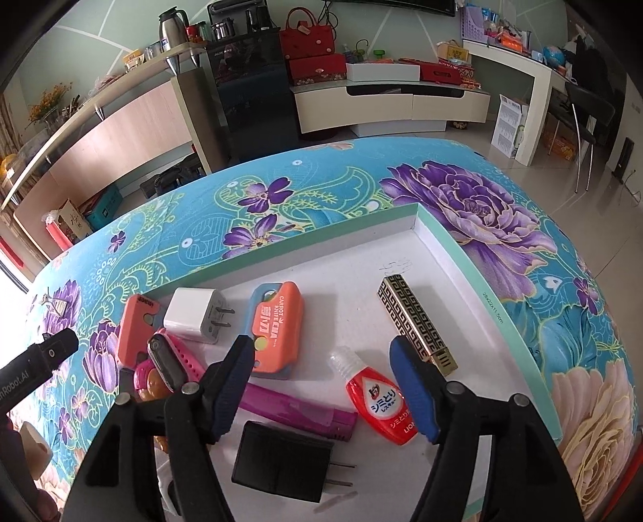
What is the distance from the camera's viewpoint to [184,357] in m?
0.164

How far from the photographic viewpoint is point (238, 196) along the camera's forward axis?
288mm

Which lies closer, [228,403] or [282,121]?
[228,403]

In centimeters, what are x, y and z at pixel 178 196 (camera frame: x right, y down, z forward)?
(-21.6, -12.1, 31.5)

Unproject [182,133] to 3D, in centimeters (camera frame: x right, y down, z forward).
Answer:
(-76.6, -78.9, 103.8)

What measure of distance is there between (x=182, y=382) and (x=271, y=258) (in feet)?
0.406

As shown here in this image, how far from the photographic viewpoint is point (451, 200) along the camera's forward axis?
0.796 ft

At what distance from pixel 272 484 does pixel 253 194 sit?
0.292m

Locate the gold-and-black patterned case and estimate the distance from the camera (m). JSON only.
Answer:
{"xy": [416, 319], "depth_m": 0.154}

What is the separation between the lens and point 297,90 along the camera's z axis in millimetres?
966

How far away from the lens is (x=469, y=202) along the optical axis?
23.9 cm

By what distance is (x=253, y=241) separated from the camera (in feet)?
0.801

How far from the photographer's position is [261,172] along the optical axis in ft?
1.019

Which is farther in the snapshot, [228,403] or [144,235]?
[144,235]

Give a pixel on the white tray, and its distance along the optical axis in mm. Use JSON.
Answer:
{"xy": [478, 281], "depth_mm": 157}

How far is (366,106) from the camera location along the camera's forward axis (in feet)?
3.470

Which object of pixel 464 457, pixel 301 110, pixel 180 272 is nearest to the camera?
pixel 464 457

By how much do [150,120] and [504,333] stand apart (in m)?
1.566

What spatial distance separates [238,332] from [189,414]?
0.429ft
